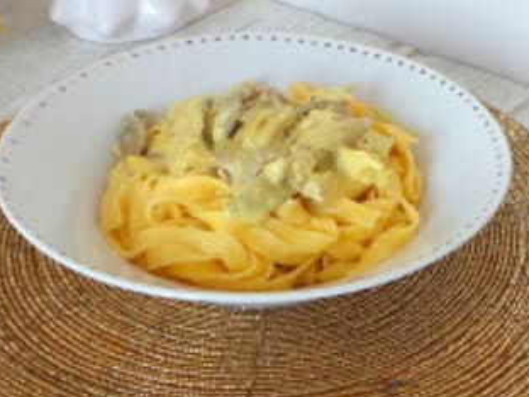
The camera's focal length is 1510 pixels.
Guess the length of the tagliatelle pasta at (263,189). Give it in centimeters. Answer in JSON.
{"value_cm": 14.9}

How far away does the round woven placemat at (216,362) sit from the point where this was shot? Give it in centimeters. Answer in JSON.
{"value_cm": 66.1}

